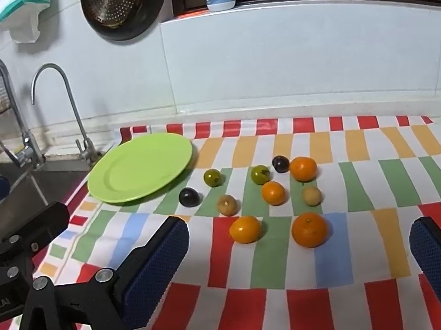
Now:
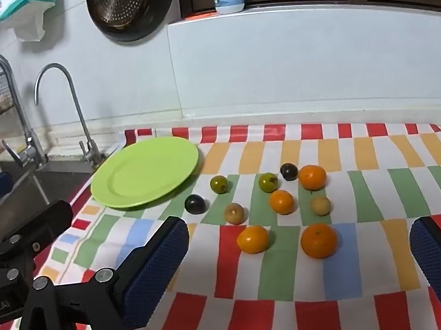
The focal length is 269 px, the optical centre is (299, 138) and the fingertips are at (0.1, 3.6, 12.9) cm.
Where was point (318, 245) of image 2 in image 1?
[309, 233]
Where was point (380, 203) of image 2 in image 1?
[370, 193]
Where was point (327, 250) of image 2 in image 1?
[318, 238]
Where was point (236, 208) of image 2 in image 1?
[228, 199]
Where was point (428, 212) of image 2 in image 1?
[418, 202]
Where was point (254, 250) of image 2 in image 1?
[247, 239]
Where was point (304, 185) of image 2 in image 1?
[295, 176]
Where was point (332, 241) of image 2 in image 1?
[323, 230]
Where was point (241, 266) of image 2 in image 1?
[234, 256]
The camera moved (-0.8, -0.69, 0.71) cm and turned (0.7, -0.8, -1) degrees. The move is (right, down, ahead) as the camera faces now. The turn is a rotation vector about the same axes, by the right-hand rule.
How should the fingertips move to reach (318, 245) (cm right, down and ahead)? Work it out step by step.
In image 1: (309, 233)
Lens distortion: small
Without the rotation = (309, 233) rotated by (-0.7, 0.8, 1) degrees = (311, 237)
Shift in y = 237 - 245 = -8 px, too small to triangulate
Estimated depth ≈ 26.7 cm
Right of the camera ≈ 2.0 cm
Down from the camera ≈ 11.3 cm
From the fingertips = (right, down, depth) - fingertips = (2.0, 11.3, 26.7) - (0.1, 3.6, 12.9) = (1.9, 7.7, 13.8) cm
Would closing now pinch that exact spot? no
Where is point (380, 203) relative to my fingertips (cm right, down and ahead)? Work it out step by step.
In image 1: (370, 193)
Lens distortion: small
Without the rotation = (370, 193) rotated by (-0.7, 0.8, 1) degrees = (373, 198)
Shift in x = 373 - 380 = -7 px, too small to triangulate
Estimated depth ≈ 35.2 cm
Right of the camera ≈ 11.1 cm
Down from the camera ≈ 9.0 cm
From the fingertips = (right, down, depth) - fingertips = (11.1, 9.0, 35.2) - (0.1, 3.6, 12.9) = (11.0, 5.4, 22.3) cm
Would closing now pinch that exact spot? no
